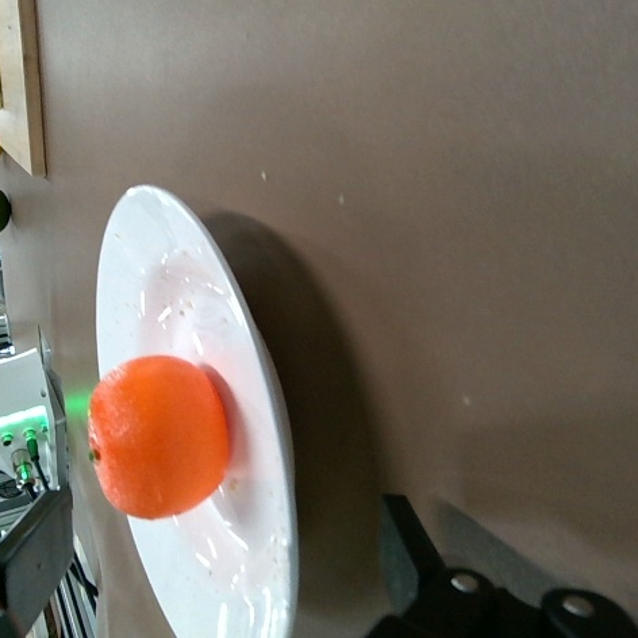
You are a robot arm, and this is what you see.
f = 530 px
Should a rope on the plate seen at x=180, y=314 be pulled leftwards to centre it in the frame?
No

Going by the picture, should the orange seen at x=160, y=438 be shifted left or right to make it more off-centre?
Left

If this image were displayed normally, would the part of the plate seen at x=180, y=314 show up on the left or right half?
Left

